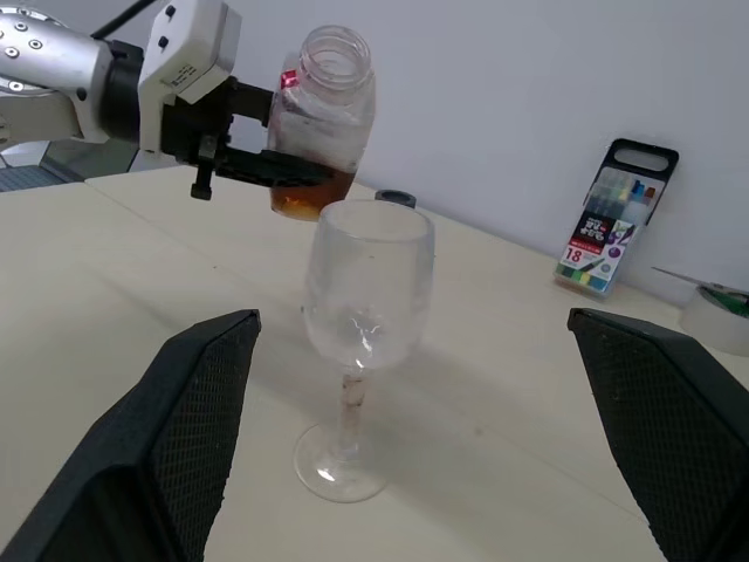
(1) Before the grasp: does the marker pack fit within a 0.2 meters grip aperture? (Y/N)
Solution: Y
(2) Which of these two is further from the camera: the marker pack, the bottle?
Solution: the marker pack
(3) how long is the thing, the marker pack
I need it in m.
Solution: 0.193 meters
